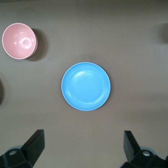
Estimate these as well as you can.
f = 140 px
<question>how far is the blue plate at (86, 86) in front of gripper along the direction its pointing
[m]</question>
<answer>Roughly 0.404 m.</answer>
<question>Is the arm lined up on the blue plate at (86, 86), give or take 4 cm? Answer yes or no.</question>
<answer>Yes.</answer>
